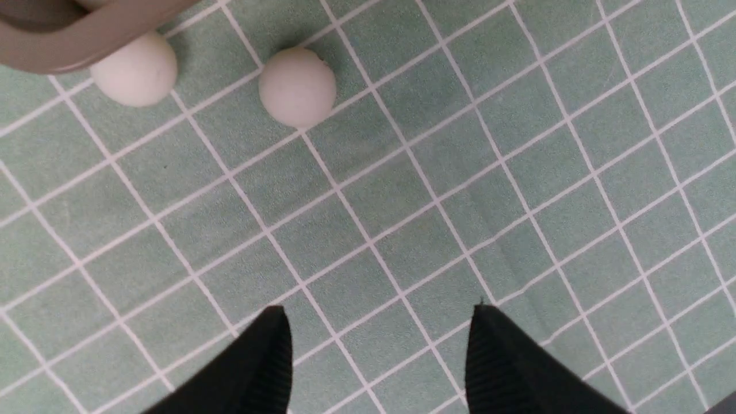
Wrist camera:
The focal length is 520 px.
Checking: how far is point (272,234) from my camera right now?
302 mm
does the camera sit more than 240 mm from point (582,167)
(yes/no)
yes
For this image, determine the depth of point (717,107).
336 mm
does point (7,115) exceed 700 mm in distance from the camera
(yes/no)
no
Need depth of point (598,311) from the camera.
343 mm
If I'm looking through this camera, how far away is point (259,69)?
288 mm
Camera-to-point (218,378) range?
85 mm
